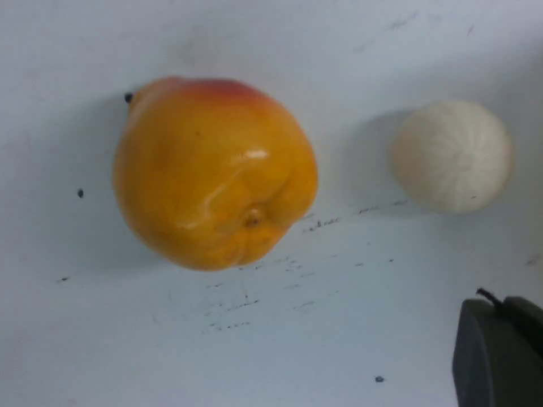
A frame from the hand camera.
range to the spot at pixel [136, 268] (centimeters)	27.5
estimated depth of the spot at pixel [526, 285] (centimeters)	25.1
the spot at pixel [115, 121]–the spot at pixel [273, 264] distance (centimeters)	11.2
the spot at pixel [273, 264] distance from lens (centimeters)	26.6
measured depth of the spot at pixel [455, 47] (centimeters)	25.2
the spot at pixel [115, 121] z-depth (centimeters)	27.4
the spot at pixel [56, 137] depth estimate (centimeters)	27.8
